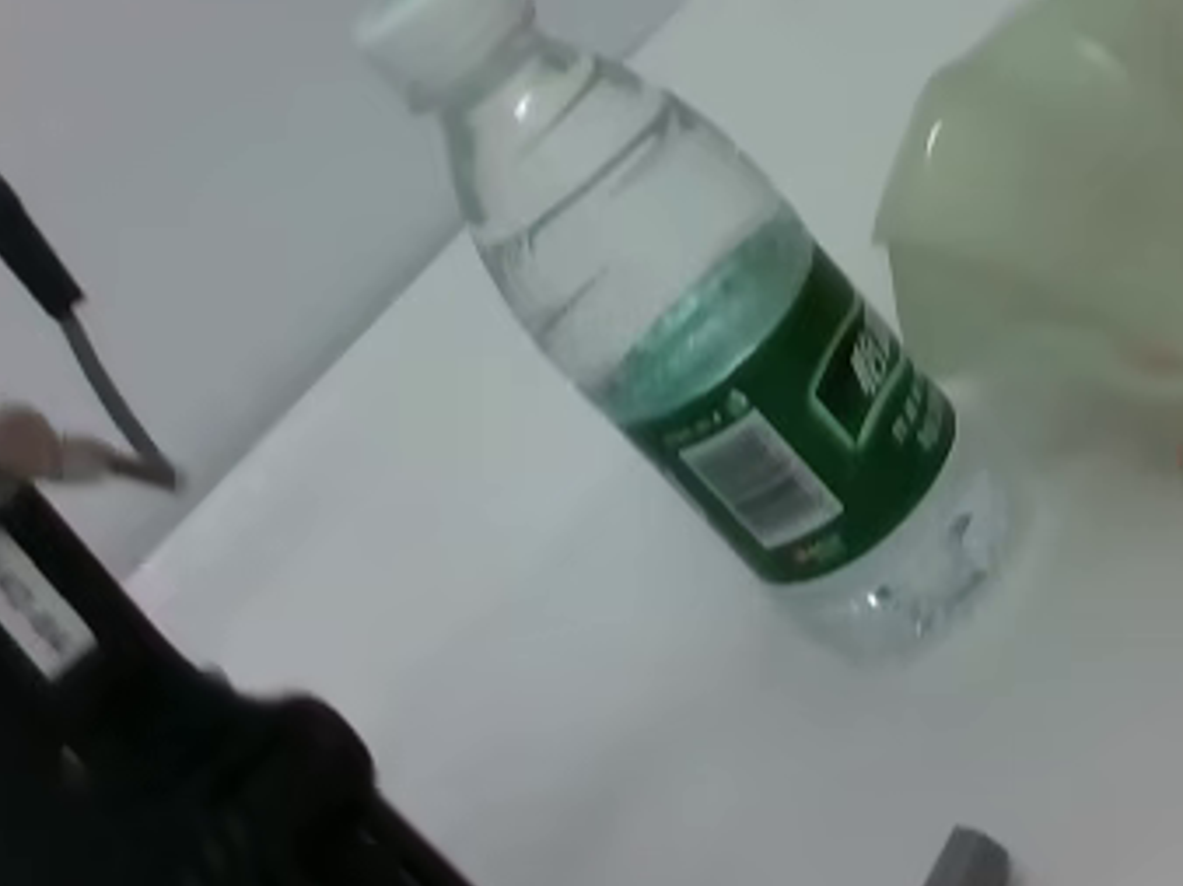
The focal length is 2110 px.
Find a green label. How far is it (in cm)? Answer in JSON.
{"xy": [817, 450], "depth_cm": 44.1}
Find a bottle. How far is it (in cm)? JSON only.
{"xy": [645, 257], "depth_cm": 42.7}
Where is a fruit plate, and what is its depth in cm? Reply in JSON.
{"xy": [1041, 222], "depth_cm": 50.3}
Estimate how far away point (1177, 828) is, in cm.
37.7
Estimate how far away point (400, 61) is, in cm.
41.5
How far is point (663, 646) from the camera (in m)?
0.536
